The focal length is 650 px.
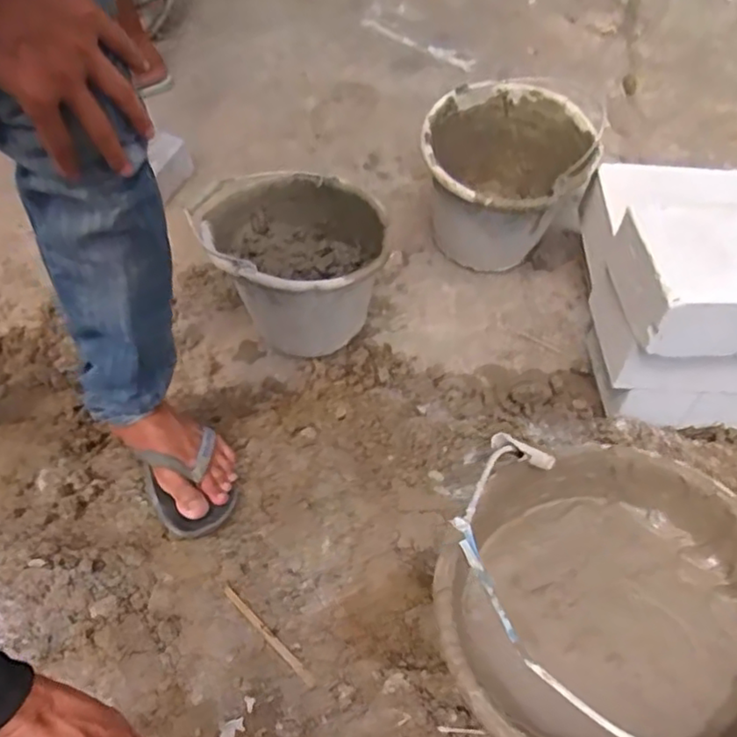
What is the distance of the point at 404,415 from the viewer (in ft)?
3.15

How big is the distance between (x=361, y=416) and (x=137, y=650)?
1.470ft

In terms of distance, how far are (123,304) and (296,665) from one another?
16.07 inches

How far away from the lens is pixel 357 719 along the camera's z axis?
1.904 feet

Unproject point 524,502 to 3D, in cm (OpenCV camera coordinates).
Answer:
(14.0, 12.4, 57.4)

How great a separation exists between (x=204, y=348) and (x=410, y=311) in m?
0.35

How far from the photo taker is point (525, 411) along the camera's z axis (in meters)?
0.99

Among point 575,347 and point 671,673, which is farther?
point 575,347

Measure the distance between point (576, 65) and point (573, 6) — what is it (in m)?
0.21

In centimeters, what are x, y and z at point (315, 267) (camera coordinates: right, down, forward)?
(-8.6, -15.3, 105.5)

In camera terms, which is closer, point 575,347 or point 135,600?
point 135,600

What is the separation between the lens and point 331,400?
0.96 meters

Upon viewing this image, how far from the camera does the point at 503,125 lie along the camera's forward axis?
3.862 feet

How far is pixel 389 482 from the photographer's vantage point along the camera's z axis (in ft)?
2.70

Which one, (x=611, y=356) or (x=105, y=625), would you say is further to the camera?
(x=611, y=356)

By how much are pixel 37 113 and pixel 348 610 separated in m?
0.53

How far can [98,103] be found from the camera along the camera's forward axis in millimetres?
507

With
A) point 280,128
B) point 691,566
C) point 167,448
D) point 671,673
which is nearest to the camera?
point 671,673

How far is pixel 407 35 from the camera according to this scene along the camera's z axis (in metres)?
1.50

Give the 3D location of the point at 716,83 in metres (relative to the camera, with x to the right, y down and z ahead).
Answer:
(0.691, -0.553, 1.388)

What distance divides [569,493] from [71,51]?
0.54 m

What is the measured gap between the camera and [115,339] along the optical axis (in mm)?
689

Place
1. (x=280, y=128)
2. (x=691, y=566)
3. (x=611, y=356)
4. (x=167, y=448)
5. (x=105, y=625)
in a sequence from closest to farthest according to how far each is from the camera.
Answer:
(x=691, y=566) < (x=105, y=625) < (x=167, y=448) < (x=611, y=356) < (x=280, y=128)
